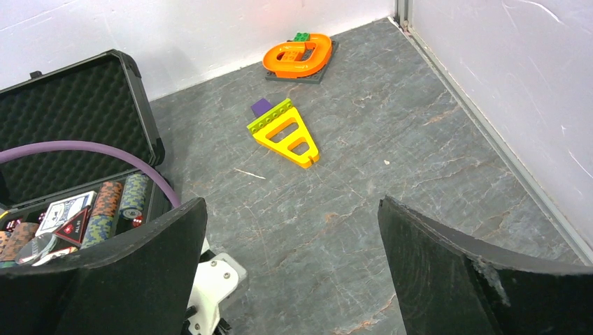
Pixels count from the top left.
Can you estimate how far the spot at pixel (294, 273) is from the briefcase seen at (70, 119)? Answer in a sentence.
Answer:
The spot at pixel (294, 273) lies at a distance from the briefcase seen at (70, 119) of about 19.1in.
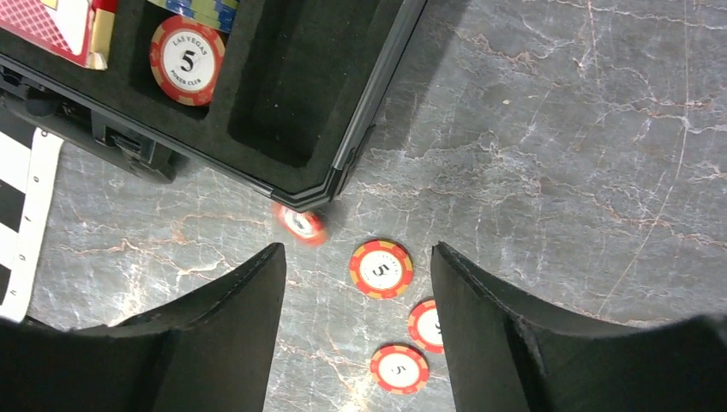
Can you estimate how far the spot at pixel (490, 202) is from the table seen at (558, 154)? Answer in a sentence.
Answer:
The spot at pixel (490, 202) lies at a distance from the table seen at (558, 154) of about 1.7in.
